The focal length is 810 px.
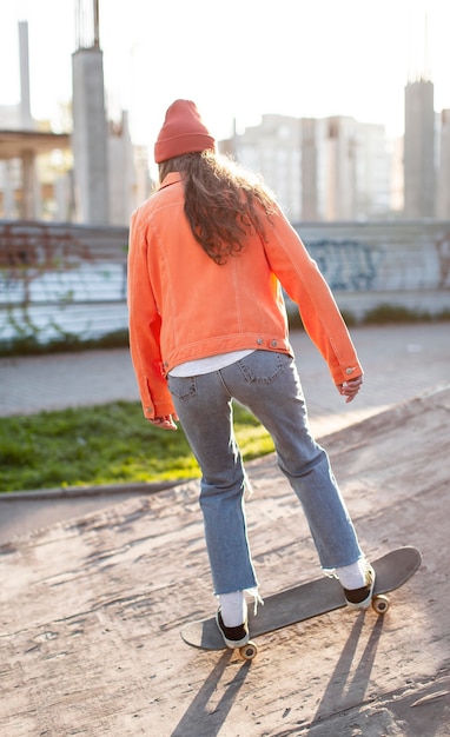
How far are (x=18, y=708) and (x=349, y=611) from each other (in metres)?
1.31

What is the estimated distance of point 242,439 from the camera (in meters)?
6.82

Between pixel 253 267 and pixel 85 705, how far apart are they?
167cm

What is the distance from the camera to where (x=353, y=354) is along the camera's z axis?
290cm

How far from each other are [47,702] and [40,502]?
113 inches

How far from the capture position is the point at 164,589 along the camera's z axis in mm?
3719

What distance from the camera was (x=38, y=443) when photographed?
7.08 m

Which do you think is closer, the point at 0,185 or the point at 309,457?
the point at 309,457

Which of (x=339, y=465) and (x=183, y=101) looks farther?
(x=339, y=465)

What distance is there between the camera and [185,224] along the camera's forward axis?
9.27 feet

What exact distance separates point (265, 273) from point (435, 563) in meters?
1.46

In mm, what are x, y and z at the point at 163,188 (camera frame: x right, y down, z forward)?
(-223, -649, 2941)

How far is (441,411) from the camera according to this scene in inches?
190

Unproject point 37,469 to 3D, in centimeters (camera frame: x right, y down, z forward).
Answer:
(-149, 80, 645)

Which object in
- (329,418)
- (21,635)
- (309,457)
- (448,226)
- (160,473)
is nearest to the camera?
(309,457)

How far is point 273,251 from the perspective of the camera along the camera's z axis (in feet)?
9.38

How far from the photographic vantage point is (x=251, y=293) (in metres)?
2.82

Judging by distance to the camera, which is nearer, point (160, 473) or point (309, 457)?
point (309, 457)

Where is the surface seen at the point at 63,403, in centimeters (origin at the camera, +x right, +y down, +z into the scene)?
(-176, 38, 885)

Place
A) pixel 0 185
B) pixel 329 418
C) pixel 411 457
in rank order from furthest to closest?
pixel 0 185, pixel 329 418, pixel 411 457

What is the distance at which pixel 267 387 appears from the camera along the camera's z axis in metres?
2.80

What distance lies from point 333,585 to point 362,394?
5655 millimetres

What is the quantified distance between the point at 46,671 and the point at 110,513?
163cm
